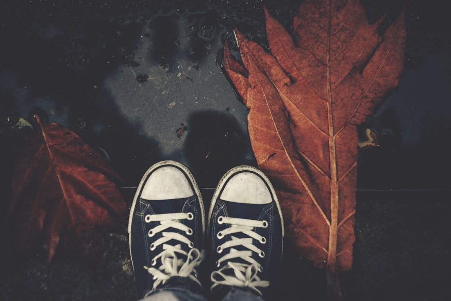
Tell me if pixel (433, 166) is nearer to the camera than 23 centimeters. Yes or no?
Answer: No.
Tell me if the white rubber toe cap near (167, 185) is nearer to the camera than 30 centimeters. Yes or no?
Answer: No.
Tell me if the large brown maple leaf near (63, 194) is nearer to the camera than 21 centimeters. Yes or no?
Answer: No.
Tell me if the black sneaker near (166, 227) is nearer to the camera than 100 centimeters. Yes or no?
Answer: Yes.
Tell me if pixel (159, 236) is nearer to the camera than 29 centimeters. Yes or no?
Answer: No.
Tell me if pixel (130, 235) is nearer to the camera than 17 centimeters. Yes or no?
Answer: No.
